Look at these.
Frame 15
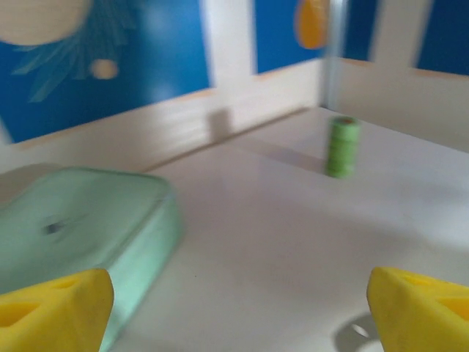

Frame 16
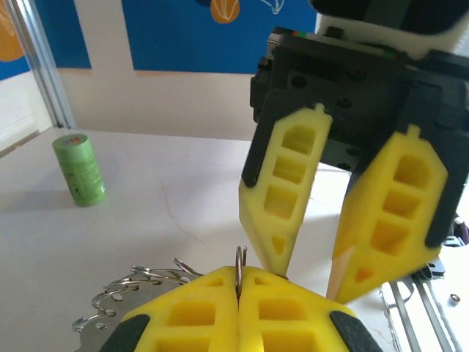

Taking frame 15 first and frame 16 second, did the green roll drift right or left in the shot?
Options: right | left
left
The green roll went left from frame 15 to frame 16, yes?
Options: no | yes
yes
